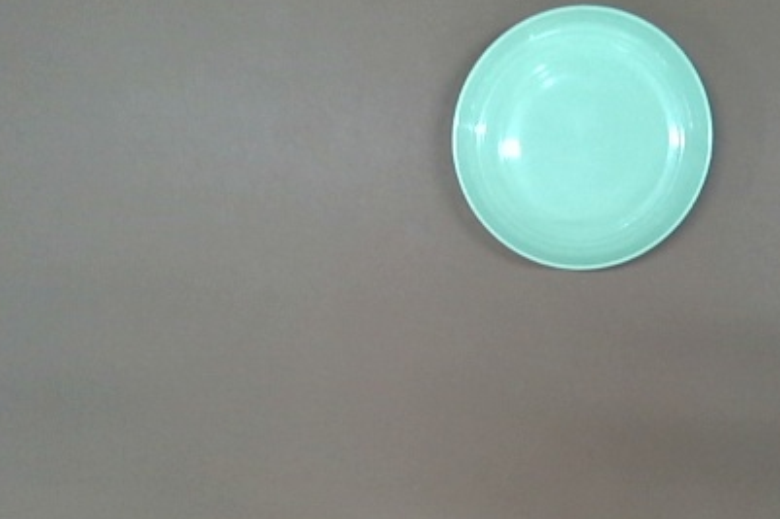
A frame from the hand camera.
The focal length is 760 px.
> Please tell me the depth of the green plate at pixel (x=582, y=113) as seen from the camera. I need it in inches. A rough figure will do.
About 24 inches
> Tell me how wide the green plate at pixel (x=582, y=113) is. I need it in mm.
About 199 millimetres
